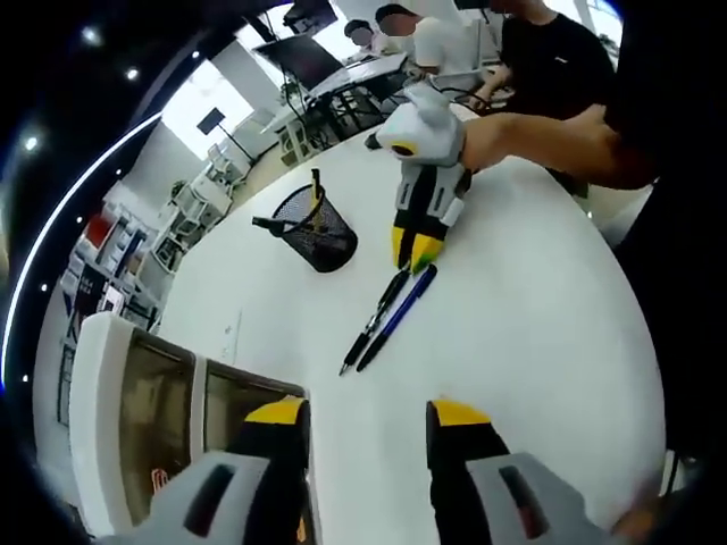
From the lens, the spot at pixel (x=176, y=285) is about 73 cm away.
From the lens, the spot at pixel (x=518, y=196) is about 26 cm away.
The range from the camera to the spot at pixel (x=326, y=152) is 58 cm.
Checking the spot at pixel (x=452, y=212) against the spot at pixel (x=199, y=204), the farther from the camera turns out to be the spot at pixel (x=199, y=204).
Measured from the camera, the closer of the spot at pixel (x=336, y=457) and the spot at pixel (x=244, y=323) is the spot at pixel (x=336, y=457).
The direct distance between the spot at pixel (x=336, y=457) and the spot at pixel (x=518, y=196) works out to 39 cm.
